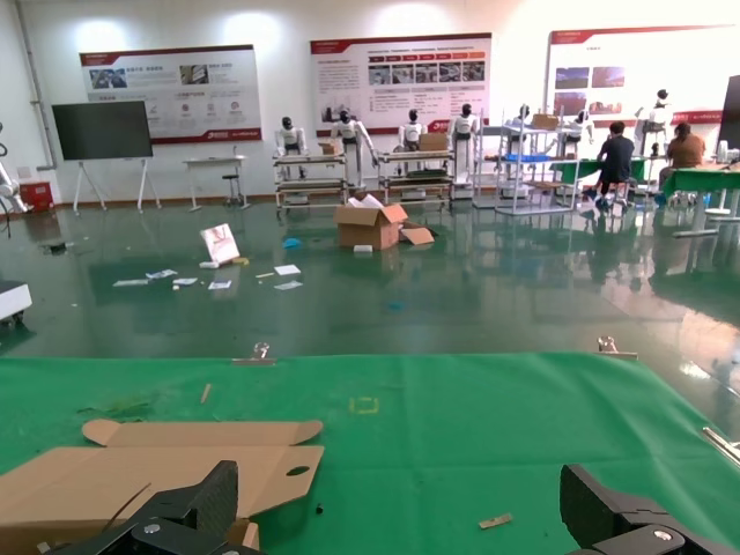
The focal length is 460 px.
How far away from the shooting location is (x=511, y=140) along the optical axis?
20.973ft

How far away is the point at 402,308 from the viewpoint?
10.920 feet

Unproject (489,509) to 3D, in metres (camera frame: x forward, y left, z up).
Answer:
(0.444, -0.116, -0.226)

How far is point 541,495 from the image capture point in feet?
1.503

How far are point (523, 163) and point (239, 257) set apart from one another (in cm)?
395.6

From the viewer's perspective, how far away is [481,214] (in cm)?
624.5

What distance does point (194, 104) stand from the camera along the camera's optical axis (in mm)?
6685

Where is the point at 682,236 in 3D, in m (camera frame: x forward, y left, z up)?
(4.965, -3.435, 0.486)

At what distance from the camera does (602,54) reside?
6112 millimetres

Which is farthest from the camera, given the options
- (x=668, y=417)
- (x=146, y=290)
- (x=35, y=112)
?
(x=35, y=112)

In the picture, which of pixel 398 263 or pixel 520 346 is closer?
pixel 520 346

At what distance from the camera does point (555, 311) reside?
324.0 centimetres

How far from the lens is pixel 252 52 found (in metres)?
6.585

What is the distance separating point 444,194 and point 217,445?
22.082 ft

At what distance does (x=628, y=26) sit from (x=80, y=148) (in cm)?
790.9

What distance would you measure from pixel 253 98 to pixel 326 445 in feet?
23.379

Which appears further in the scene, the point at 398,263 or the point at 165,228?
the point at 165,228

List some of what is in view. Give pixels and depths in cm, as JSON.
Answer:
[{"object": "holed lid", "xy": [152, 470], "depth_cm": 48.1}]
